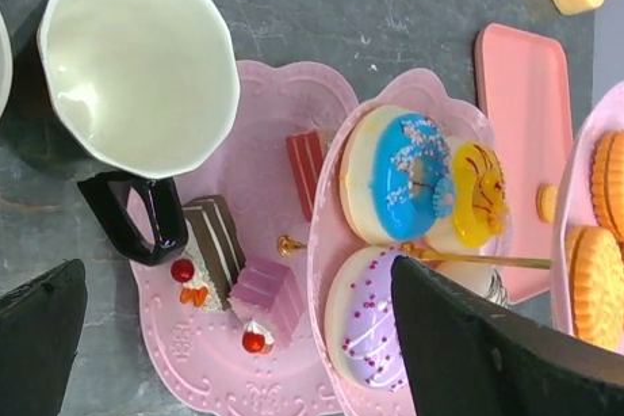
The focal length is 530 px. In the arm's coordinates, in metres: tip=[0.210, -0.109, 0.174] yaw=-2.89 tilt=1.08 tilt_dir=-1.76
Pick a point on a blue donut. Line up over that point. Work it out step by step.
Blue donut: at (412, 140)
Where the gripper would land: (43, 259)
Error right in the picture ≈ 0.118 m
Error up in the picture ≈ 0.054 m
Picture right, in the arm's axes = (cos(yaw), sin(yaw)) = (cos(-2.89), sin(-2.89)) = (-0.969, -0.249)
Picture up, in the arm's axes = (-sin(yaw), cos(yaw)) = (0.249, -0.969)
Move = error right * picture right + error up * picture up = 0.118 * (-0.969, -0.249) + 0.054 * (0.249, -0.969) = (-0.101, -0.082) m
Target = tip + move = (0.210, -0.109) + (-0.101, -0.082) = (0.109, -0.191) m
Distance to move = sqrt((-0.101)^2 + (-0.082)^2) = 0.130 m
Lined up before the move (within 0.02 m)? 0.130 >= 0.02, so no
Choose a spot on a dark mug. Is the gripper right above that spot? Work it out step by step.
Dark mug: at (104, 191)
Where the gripper would land: (43, 259)
Error right in the picture ≈ 0.016 m
Error up in the picture ≈ 0.033 m
Picture right, in the arm's axes = (cos(yaw), sin(yaw)) = (cos(-2.89), sin(-2.89)) = (-0.969, -0.249)
Picture up, in the arm's axes = (-sin(yaw), cos(yaw)) = (0.249, -0.969)
Move = error right * picture right + error up * picture up = 0.016 * (-0.969, -0.249) + 0.033 * (0.249, -0.969) = (-0.007, -0.036) m
Target = tip + move = (0.210, -0.109) + (-0.007, -0.036) = (0.203, -0.145) m
Distance to move = sqrt((-0.007)^2 + (-0.036)^2) = 0.037 m
Lined up (within 0.02 m)? 0.037 >= 0.02, so no
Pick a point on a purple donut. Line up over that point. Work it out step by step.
Purple donut: at (360, 319)
Where the gripper would land: (43, 259)
Error right in the picture ≈ 0.095 m
Error up in the picture ≈ -0.025 m
Picture right, in the arm's axes = (cos(yaw), sin(yaw)) = (cos(-2.89), sin(-2.89)) = (-0.969, -0.249)
Picture up, in the arm's axes = (-sin(yaw), cos(yaw)) = (0.249, -0.969)
Move = error right * picture right + error up * picture up = 0.095 * (-0.969, -0.249) + (-0.025) * (0.249, -0.969) = (-0.098, 0.001) m
Target = tip + move = (0.210, -0.109) + (-0.098, 0.001) = (0.112, -0.108) m
Distance to move = sqrt((-0.098)^2 + 0.001^2) = 0.098 m
Lined up before the move (within 0.02 m)? 0.098 >= 0.02, so no
